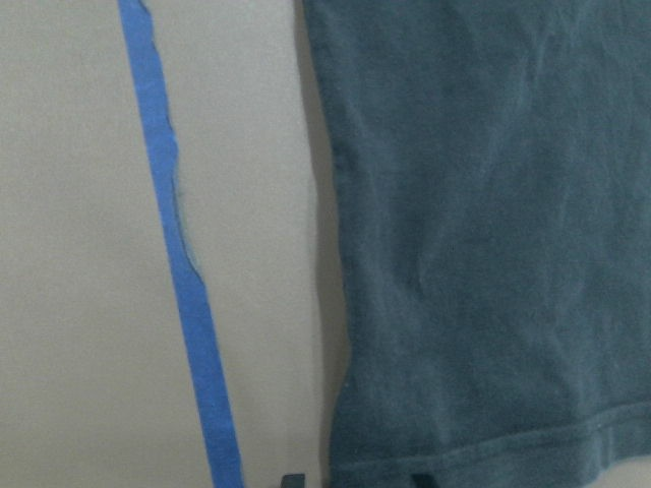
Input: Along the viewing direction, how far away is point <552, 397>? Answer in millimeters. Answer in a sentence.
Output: The range from the camera to point <552, 397> is 178mm.
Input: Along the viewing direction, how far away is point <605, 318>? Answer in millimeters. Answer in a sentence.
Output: The range from the camera to point <605, 318> is 192mm.
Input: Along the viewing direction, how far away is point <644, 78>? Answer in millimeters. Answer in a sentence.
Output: The range from the camera to point <644, 78> is 211mm.
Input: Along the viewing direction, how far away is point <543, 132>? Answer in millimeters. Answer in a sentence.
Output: The range from the camera to point <543, 132> is 193mm.
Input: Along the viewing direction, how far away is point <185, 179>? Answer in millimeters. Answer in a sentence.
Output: The range from the camera to point <185, 179> is 159mm.
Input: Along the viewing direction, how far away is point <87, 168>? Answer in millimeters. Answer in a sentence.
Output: The range from the camera to point <87, 168> is 152mm.
